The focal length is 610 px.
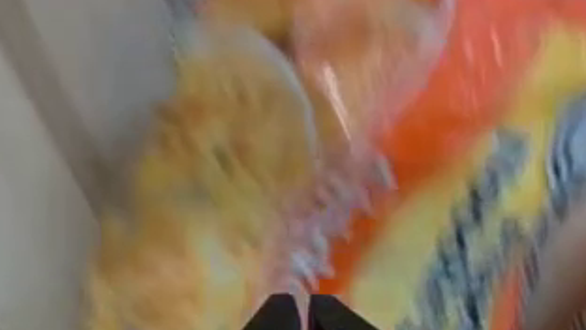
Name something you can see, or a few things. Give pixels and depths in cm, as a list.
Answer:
- orange packets (447, 134): 12.3 cm

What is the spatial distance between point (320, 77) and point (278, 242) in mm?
34

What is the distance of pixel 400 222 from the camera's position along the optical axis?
0.406ft

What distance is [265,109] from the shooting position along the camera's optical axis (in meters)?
0.118

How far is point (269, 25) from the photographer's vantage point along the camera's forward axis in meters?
0.118

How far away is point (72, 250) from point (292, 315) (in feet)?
0.301

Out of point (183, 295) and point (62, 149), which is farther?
point (62, 149)

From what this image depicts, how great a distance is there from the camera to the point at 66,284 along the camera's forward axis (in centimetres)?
16.5

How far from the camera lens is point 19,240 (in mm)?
163

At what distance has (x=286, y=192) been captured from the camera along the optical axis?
0.398 ft

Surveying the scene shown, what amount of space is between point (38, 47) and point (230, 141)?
6.9 centimetres

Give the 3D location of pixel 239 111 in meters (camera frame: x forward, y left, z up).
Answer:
(0.118, 0.010, 0.010)

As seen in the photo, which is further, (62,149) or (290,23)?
(62,149)

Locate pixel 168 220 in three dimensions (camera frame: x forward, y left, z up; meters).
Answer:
(0.128, 0.026, -0.012)

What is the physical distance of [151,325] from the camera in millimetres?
135

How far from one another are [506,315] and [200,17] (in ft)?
0.314

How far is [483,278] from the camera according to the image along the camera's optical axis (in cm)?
13.3
